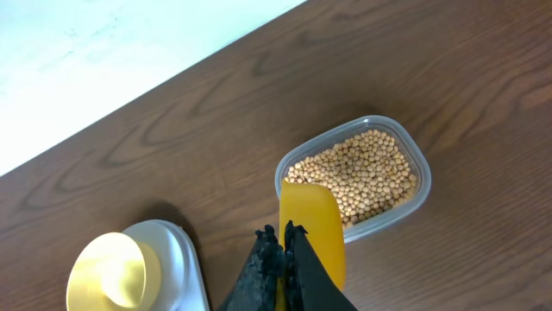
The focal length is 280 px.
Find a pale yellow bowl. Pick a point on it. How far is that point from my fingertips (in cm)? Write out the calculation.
Where the fingertips would meet: pixel (272, 256), depth ≈ 9.5 cm
Pale yellow bowl: pixel (114, 284), depth ≈ 37.3 cm
Ahead = object depth - fingertip depth = 37.3 - 9.5 = 27.8 cm
Right of the fingertips ≈ -21.4 cm
Down from the fingertips ≈ 14.1 cm
Distance = sqrt(ahead^2 + right^2 + down^2) = sqrt(27.8^2 + (-21.4)^2 + 14.1^2) = 37.8 cm
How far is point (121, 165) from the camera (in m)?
0.51
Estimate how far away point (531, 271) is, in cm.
28.8
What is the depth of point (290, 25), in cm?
50.9
